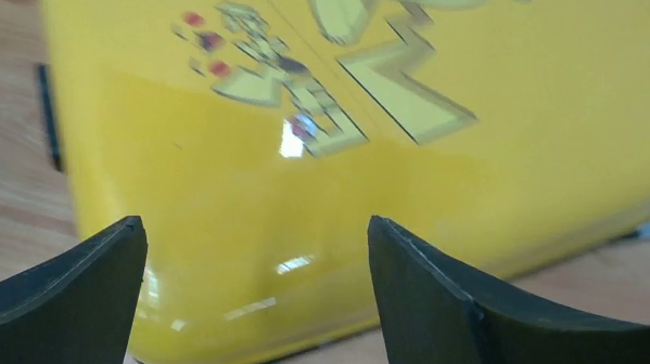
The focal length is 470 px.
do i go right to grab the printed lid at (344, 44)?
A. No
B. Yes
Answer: B
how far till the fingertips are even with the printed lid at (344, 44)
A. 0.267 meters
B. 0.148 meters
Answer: B
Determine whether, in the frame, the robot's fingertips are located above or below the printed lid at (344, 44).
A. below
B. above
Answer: A
